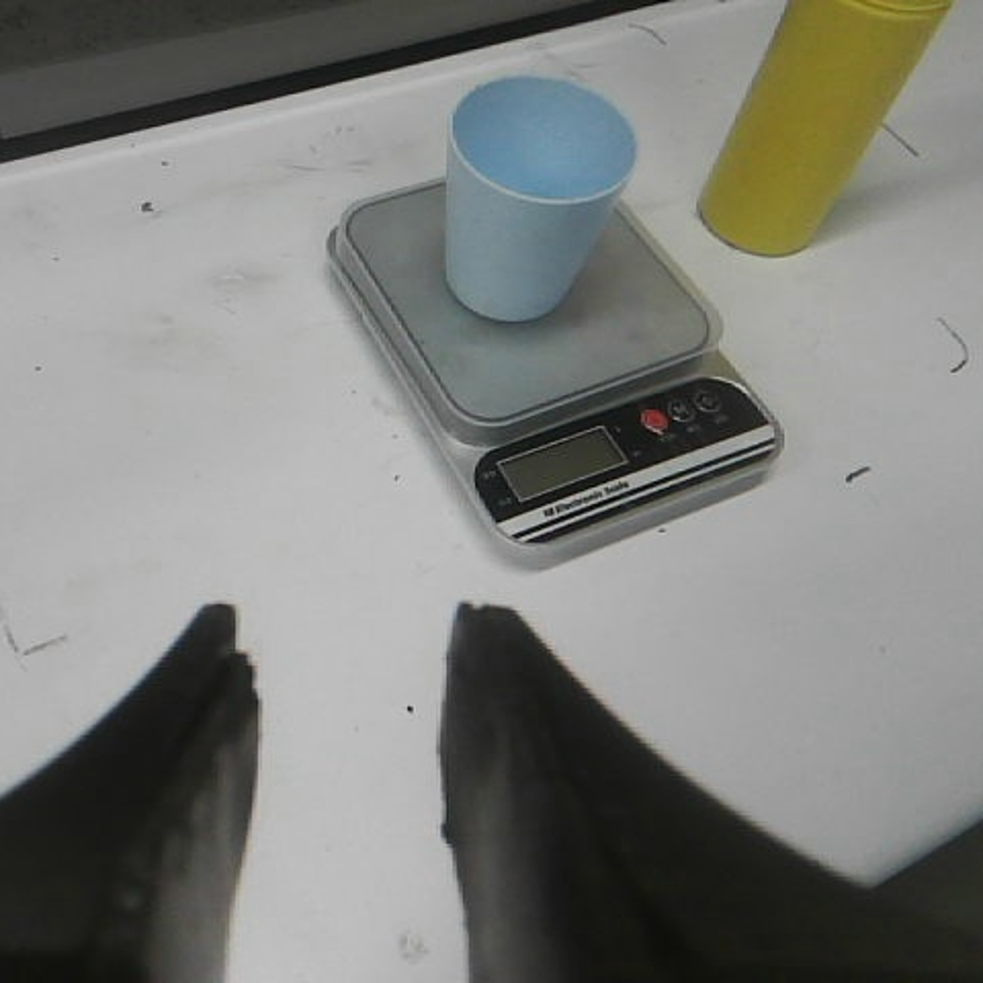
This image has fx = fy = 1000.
1. As a diptych made by cutting this image in two, which panel shows the bottle at <842, 56>, right or left?
Right
2. Is this statement false or true: the cup is not to the right of the bottle at <842, 56>?
True
